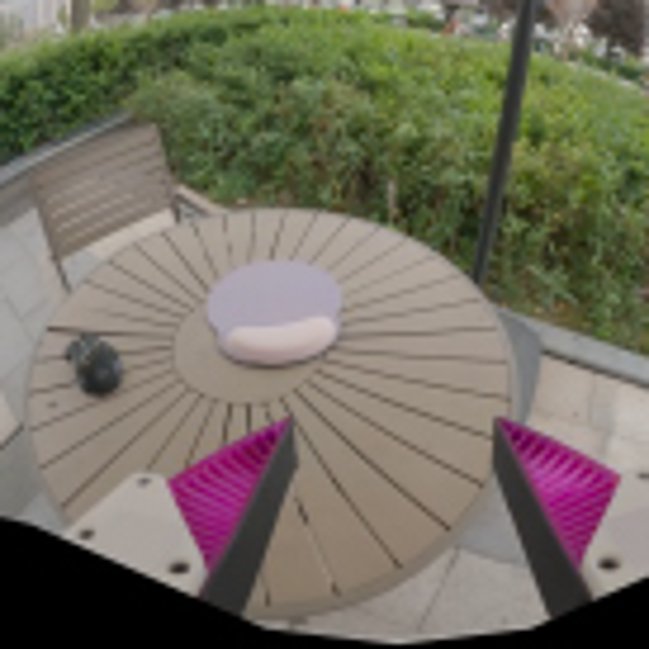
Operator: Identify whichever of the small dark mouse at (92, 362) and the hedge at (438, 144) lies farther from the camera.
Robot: the hedge
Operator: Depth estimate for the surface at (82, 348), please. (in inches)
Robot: 22.1in
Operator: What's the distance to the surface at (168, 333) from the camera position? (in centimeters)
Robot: 64.2cm
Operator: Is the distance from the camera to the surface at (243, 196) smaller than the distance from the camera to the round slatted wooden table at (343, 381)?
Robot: no
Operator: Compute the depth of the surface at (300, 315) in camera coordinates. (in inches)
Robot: 26.5in
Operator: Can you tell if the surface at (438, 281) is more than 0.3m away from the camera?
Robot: yes
